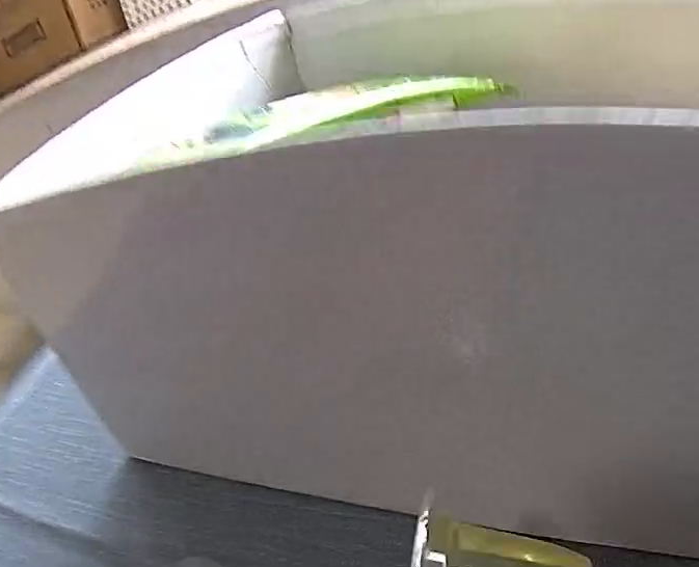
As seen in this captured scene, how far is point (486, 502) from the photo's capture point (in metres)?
0.164

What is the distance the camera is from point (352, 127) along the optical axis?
11.7 cm

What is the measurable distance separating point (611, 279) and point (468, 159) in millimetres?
33

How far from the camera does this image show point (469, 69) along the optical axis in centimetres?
30.3

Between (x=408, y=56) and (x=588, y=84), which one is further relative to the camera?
(x=408, y=56)

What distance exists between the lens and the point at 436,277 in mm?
125

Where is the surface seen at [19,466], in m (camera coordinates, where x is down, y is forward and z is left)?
(0.077, 0.275, 0.166)

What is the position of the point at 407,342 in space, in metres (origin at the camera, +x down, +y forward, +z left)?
(0.013, 0.140, -0.013)

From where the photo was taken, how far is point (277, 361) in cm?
16.5

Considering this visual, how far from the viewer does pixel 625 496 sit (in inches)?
5.44

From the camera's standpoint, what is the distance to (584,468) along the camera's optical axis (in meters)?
0.139

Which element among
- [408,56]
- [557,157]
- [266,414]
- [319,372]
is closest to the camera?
[557,157]

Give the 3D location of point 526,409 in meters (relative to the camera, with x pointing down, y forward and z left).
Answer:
(0.028, 0.136, -0.039)

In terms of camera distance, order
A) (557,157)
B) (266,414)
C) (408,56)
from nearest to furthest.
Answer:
1. (557,157)
2. (266,414)
3. (408,56)

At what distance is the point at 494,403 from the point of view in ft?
0.458

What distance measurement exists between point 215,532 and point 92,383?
0.074m

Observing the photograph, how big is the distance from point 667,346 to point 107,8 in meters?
0.841

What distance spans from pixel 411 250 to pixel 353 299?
21mm

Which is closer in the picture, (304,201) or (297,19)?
(304,201)

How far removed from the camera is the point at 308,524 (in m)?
0.192

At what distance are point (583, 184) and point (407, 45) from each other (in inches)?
9.32

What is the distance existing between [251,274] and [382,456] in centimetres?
6.3
